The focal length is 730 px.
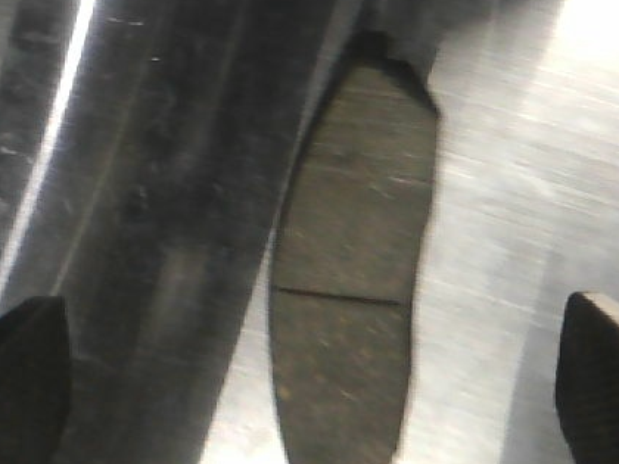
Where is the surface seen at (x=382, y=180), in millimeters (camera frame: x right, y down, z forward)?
(17, -12, 165)

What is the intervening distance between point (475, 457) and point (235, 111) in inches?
4.15

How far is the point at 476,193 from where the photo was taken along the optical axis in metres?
0.176

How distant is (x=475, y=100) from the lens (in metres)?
0.172

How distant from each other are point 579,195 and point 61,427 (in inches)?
5.00

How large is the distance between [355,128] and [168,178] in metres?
0.047

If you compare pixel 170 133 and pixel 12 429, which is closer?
pixel 12 429

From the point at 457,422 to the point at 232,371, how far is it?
0.189 feet

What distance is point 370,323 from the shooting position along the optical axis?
0.171m

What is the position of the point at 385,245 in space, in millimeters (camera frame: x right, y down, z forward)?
(17, 3, 168)

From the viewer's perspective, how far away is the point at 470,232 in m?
0.178

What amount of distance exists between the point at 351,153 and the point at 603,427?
79mm

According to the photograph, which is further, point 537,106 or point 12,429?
point 537,106

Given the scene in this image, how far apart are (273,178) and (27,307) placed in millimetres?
79

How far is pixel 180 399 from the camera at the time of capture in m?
0.187

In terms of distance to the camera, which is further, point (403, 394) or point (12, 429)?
point (403, 394)

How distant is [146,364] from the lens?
0.606 feet

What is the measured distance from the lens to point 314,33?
168 mm

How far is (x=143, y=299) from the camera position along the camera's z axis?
182 millimetres

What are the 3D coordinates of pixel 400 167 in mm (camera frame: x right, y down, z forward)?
(21, -15, 164)

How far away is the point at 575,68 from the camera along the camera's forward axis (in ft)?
0.560
